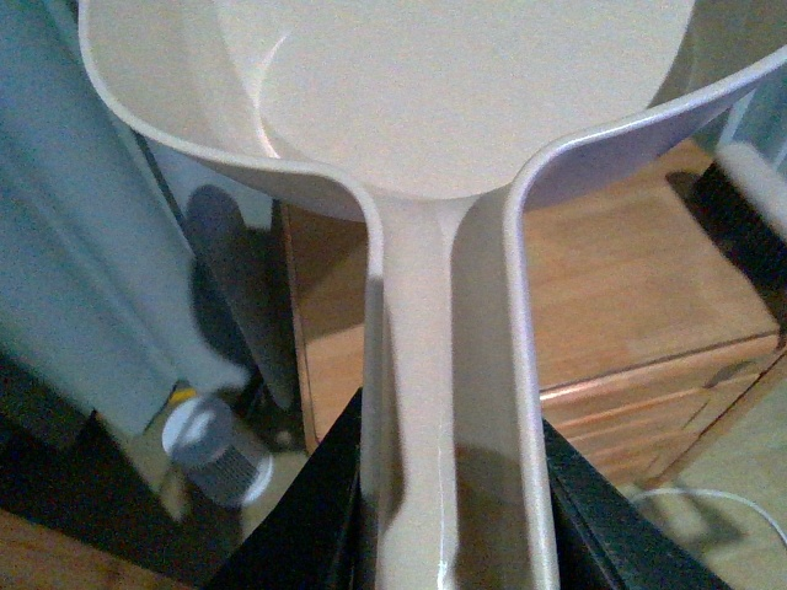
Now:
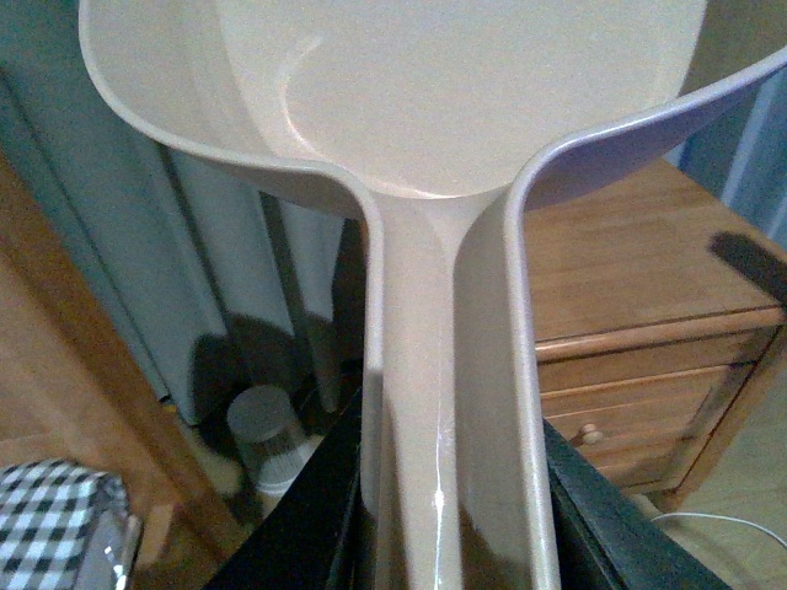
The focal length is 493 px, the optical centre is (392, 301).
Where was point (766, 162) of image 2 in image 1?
[769, 96]
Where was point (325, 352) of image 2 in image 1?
[269, 351]
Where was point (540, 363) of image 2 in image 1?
hidden
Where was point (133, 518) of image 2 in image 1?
out of view
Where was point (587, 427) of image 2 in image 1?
hidden
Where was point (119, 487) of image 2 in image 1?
out of view
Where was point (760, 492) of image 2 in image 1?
[740, 459]
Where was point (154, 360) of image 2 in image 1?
[69, 381]
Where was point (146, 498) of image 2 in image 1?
out of view
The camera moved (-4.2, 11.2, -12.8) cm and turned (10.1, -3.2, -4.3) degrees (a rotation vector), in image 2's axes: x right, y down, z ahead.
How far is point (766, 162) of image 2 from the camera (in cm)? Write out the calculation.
In image 1: (769, 96)
Lens distortion: small
With the camera's turn undone = (769, 96) rotated by (-10.1, 3.2, 4.3) degrees = (805, 214)
Parallax in y = 214 - 162 = 52 px
Pixels from centre = 214 - 301 = -87 px
Depth = (focal length * move down - pixels from centre * move ahead) / parallax = (493 * 11.2 - (-87) * (-12.8)) / 52 = (5521.6 - 1113.6) / 52 = 4408 / 52 = 84.8 cm
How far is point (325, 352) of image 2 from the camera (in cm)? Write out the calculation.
In image 1: (269, 351)
Lens distortion: small
With the camera's turn undone = (269, 351) rotated by (-10.1, 3.2, 4.3) degrees = (288, 431)
Parallax in y = 431 - 352 = 79 px
Pixels from centre = 431 - 301 = 130 px
Depth = (focal length * move down - pixels from centre * move ahead) / parallax = (493 * 11.2 - 130 * (-12.8)) / 79 = (5521.6 - (-1664)) / 79 = 7185.6 / 79 = 91.0 cm
